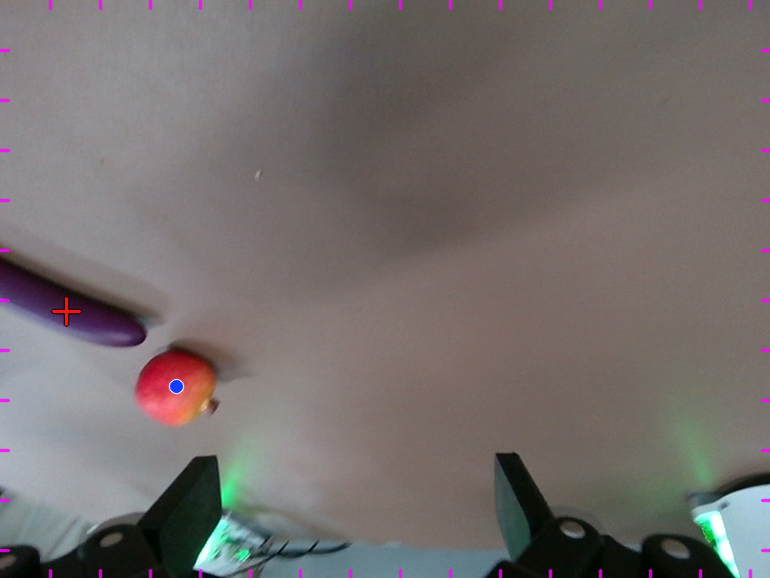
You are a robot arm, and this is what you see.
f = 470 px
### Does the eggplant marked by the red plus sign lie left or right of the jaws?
left

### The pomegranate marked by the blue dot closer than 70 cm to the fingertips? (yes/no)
Yes.

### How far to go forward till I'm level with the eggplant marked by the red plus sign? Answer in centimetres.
28.4

